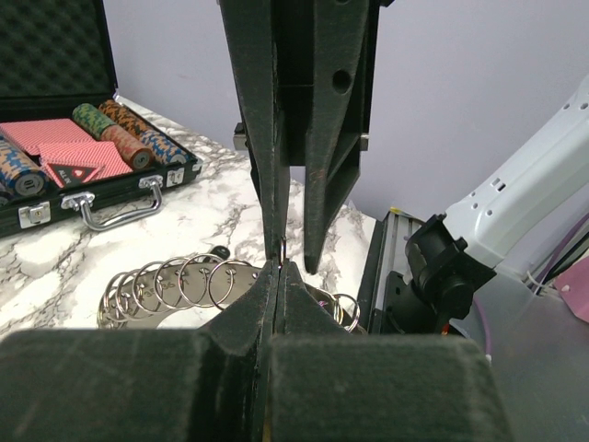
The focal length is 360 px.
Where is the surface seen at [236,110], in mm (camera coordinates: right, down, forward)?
(-118, -227, 707)

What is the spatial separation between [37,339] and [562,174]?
37.6 cm

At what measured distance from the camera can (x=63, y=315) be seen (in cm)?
32.0

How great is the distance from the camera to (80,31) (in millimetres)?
548

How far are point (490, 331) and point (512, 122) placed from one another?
33.5 cm

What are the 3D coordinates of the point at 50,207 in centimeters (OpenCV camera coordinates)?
(-26.1, -1.9, 37.6)

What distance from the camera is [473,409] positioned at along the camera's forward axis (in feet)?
0.096

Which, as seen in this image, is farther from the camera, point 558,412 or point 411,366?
point 558,412

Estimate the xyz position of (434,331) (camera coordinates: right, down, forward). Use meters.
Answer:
(0.162, 0.125, 0.421)

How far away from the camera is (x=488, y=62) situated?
1.808 ft

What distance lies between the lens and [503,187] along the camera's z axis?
13.40 inches

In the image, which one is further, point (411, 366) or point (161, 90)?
point (161, 90)

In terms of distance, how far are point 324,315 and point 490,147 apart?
63.5 cm

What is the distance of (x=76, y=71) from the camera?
55.7cm

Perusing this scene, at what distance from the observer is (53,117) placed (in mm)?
523

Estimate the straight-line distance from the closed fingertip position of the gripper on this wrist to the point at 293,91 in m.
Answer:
0.087

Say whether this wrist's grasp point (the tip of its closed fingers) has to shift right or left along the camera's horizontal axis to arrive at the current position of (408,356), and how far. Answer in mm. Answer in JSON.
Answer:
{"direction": "right", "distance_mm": 16}

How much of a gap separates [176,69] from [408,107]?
45.0 cm

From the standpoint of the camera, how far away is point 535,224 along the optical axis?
34.3 cm

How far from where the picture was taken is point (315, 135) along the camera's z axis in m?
0.150

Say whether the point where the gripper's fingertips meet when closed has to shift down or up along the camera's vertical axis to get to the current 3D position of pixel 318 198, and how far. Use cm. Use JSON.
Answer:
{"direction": "up", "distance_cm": 3.0}

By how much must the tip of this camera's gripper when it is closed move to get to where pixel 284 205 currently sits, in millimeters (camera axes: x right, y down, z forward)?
(0, -28, 26)

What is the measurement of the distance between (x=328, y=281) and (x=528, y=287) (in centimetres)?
43.3

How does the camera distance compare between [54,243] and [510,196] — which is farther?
[54,243]

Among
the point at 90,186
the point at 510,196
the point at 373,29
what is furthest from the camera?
the point at 90,186

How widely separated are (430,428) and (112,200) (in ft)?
1.577

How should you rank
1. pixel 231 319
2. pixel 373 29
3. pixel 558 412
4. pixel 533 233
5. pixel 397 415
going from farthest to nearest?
1. pixel 533 233
2. pixel 558 412
3. pixel 373 29
4. pixel 231 319
5. pixel 397 415
